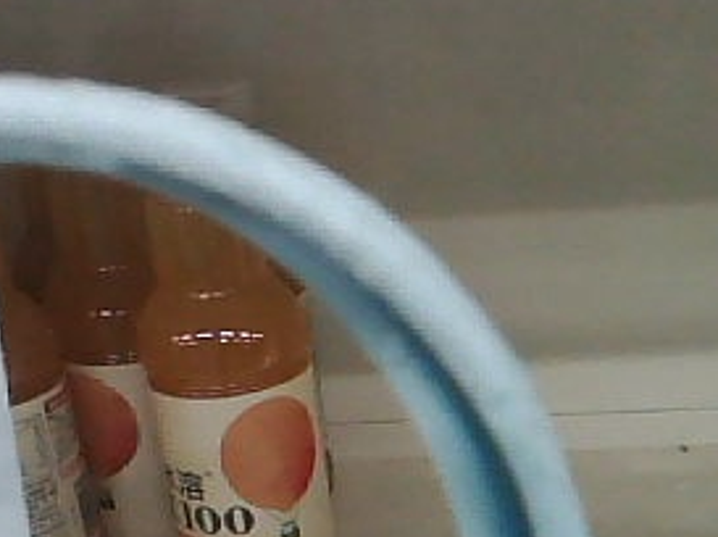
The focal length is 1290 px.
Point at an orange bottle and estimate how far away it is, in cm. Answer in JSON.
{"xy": [222, 327], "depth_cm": 46.1}
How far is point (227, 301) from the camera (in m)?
0.459
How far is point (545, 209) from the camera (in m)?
0.618
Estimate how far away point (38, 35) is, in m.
0.591
